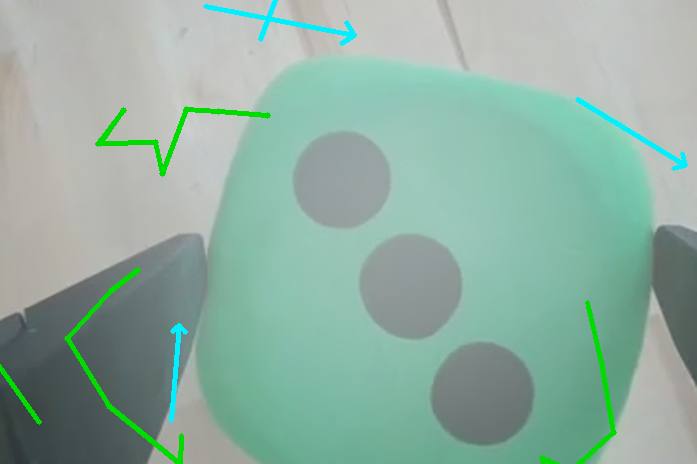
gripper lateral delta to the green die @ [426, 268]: Left 0.3 cm.
